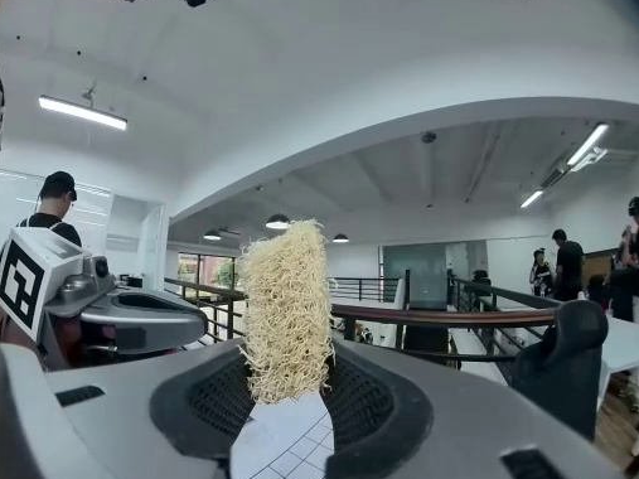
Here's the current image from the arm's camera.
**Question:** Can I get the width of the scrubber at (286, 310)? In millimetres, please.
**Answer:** About 40mm across.

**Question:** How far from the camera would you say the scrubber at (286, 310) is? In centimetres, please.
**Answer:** Around 8.3cm.

